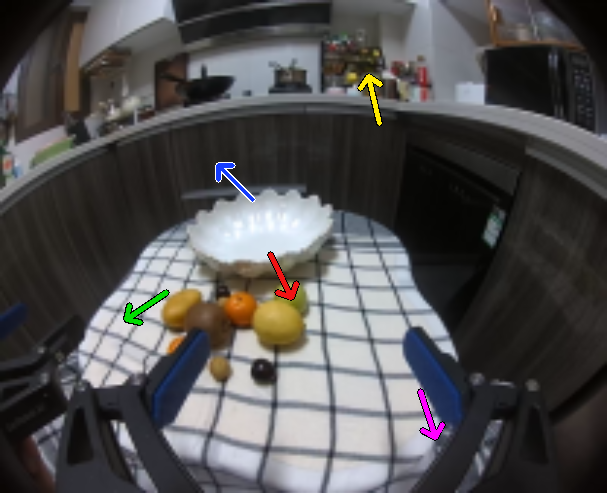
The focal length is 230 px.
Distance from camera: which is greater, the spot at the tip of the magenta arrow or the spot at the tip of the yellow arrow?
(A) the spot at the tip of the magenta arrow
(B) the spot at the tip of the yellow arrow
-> (B) the spot at the tip of the yellow arrow
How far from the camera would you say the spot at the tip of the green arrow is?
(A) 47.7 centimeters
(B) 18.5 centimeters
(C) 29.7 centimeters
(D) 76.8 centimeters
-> (C) 29.7 centimeters
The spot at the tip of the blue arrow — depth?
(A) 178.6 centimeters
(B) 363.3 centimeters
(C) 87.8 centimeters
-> (C) 87.8 centimeters
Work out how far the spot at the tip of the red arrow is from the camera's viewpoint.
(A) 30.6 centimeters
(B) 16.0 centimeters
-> (A) 30.6 centimeters
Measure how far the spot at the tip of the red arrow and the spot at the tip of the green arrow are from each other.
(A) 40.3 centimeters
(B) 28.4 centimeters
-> (B) 28.4 centimeters
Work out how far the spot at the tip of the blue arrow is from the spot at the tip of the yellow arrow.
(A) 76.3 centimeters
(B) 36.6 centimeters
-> (A) 76.3 centimeters
